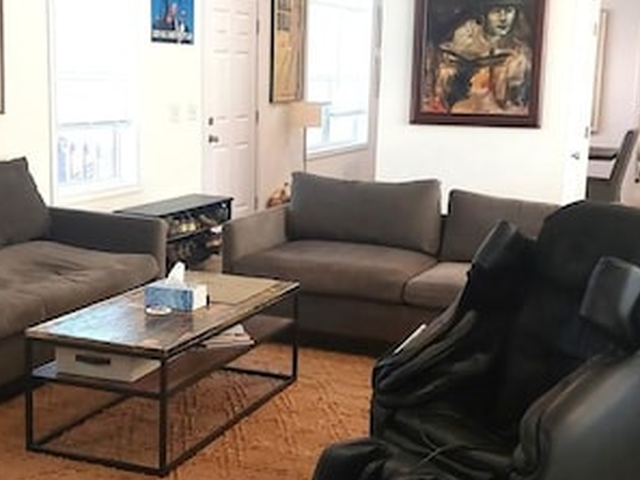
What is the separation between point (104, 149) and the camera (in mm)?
6100

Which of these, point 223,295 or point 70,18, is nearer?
point 223,295

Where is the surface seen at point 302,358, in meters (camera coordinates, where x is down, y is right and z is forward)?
(0.59, -0.08, 4.74)

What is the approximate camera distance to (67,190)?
225 inches

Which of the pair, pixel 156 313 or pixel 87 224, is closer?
pixel 156 313

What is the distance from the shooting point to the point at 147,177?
253 inches

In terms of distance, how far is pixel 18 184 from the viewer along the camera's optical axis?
4954 mm

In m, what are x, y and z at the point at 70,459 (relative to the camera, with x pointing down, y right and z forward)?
(0.79, -0.90, 3.45)

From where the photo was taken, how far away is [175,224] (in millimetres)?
5982

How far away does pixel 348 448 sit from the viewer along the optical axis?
2673 millimetres

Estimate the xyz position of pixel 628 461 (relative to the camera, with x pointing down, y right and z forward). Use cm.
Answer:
(59, 82, 253)

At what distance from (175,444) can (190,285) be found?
65 cm

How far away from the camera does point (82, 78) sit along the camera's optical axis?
230 inches

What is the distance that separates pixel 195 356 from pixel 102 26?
2.92m

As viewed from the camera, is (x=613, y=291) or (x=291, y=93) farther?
(x=291, y=93)

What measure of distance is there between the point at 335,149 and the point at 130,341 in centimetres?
636

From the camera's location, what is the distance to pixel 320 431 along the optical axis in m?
3.78

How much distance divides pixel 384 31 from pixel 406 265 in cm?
244

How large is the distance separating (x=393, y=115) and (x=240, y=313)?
3.25 m

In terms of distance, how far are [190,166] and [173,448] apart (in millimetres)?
3592

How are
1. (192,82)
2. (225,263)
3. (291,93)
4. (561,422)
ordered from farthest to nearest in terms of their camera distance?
(291,93), (192,82), (225,263), (561,422)

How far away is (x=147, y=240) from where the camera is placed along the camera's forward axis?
496cm

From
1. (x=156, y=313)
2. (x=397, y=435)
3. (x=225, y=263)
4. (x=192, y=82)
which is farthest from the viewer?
(x=192, y=82)
